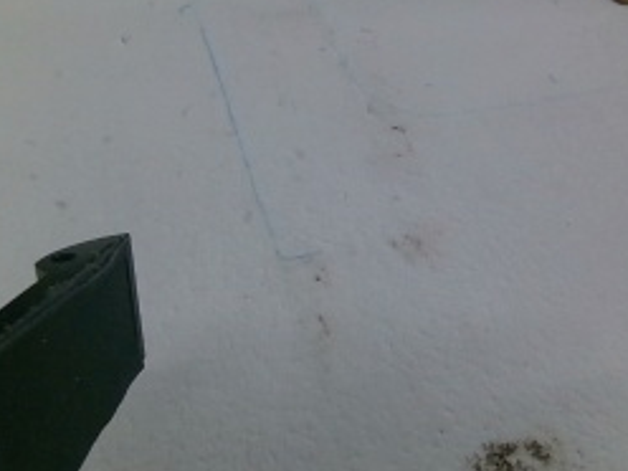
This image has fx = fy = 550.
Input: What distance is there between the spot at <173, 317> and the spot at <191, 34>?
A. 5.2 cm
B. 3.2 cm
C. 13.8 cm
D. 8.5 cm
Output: C
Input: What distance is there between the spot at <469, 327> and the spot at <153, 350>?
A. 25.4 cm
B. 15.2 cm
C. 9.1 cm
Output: C
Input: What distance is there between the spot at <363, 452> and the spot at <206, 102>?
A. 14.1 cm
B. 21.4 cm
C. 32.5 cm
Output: A
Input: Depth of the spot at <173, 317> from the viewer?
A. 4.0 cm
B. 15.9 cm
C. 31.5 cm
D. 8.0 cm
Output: B
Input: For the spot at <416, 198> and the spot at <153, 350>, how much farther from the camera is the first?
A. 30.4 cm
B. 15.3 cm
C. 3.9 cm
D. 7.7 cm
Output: C
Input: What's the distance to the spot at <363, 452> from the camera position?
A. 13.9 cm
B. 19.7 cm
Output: A
